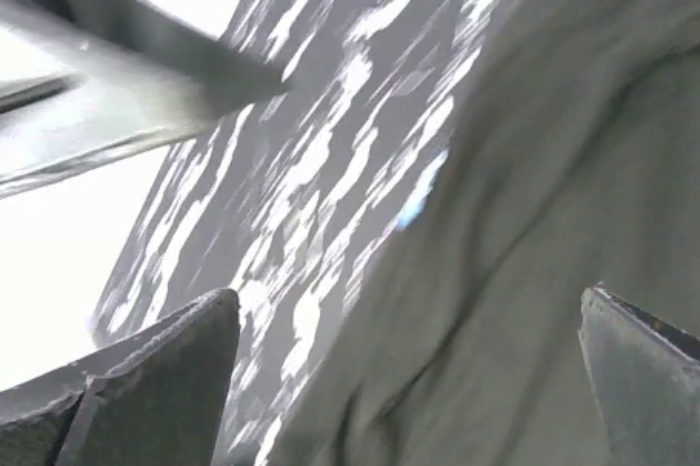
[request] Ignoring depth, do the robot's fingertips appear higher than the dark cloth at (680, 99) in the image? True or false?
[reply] False.
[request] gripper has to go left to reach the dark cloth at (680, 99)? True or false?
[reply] false
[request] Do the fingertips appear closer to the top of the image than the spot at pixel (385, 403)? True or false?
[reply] True.
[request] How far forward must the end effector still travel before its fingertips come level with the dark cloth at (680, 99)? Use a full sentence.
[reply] The axial distance from the jaws to the dark cloth at (680, 99) is 18.8 centimeters.
